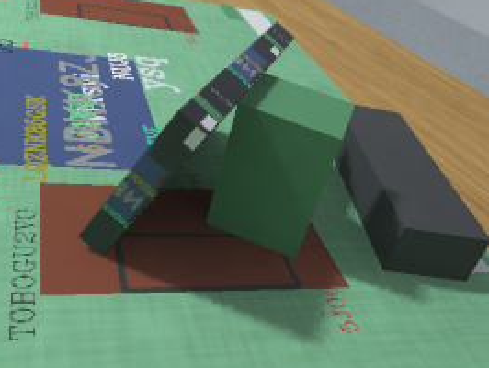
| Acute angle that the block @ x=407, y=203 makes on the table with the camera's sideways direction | 84° |
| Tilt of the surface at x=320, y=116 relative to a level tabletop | 0° |
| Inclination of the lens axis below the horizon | 31° |
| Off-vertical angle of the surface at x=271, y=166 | 0° |
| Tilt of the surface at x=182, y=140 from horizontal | 90° |
